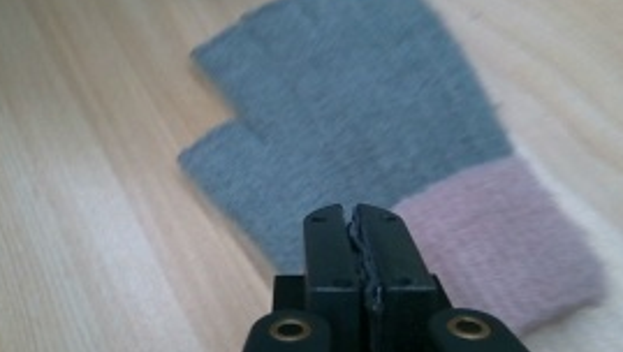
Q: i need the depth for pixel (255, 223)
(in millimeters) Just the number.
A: 167
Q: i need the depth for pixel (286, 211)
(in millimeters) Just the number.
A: 168
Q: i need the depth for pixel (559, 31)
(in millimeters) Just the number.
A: 195
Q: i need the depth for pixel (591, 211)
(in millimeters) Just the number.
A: 165
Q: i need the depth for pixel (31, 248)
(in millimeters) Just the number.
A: 180
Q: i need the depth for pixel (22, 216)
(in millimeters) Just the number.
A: 186
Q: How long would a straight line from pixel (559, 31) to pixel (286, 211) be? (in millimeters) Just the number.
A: 125
